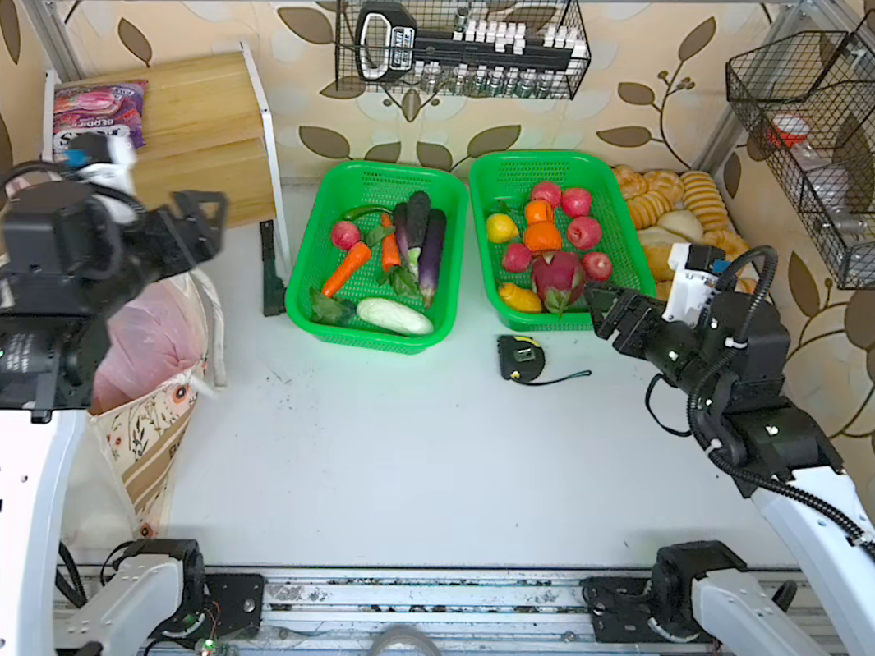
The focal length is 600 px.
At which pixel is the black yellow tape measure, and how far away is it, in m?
(519, 357), 0.948 m
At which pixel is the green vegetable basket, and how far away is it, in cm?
(332, 190), 112.9 cm
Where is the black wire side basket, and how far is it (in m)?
(828, 111), 0.870 m
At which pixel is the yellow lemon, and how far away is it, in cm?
(500, 229), 109.0 cm
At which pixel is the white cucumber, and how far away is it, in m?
(383, 311), 0.979 m
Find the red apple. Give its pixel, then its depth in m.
(585, 233), 1.071 m
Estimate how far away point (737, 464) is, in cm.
53.0
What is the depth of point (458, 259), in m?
0.990
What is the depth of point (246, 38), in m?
1.020
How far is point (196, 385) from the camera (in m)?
0.695
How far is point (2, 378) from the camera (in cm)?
40.2
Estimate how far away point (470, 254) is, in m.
1.007
